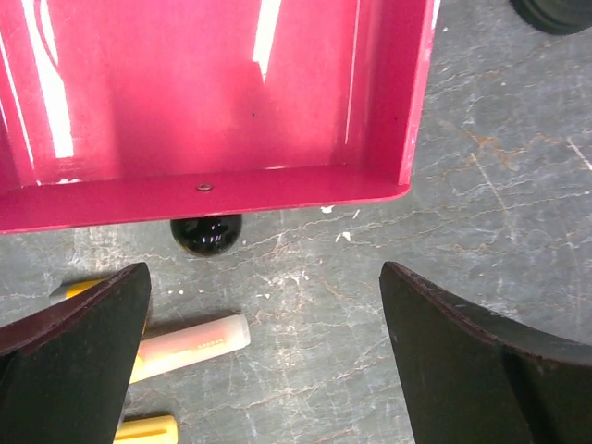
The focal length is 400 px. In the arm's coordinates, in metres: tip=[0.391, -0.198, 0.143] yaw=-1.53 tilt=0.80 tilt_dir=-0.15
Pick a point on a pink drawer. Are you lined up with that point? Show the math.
Pink drawer: pixel (177, 102)
Spot straight below the gripper: (230, 232)
Gap right in the image: about -0.031 m
Gap up in the image: about 0.067 m
Image right, in the arm's axes = (cos(yaw), sin(yaw)) = (cos(-1.53), sin(-1.53)) = (0.041, -0.999)
Image up, in the arm's axes = (-sin(yaw), cos(yaw)) = (0.999, 0.041)
Move = gap right * image right + gap up * image up = -0.031 * (0.041, -0.999) + 0.067 * (0.999, 0.041) = (0.066, 0.034) m
Goal = tip + move = (0.391, -0.198) + (0.066, 0.034) = (0.457, -0.164) m
Distance to move = sqrt(0.066^2 + 0.034^2) = 0.074 m
Lined up (within 0.02 m)? 0.074 >= 0.02, so no
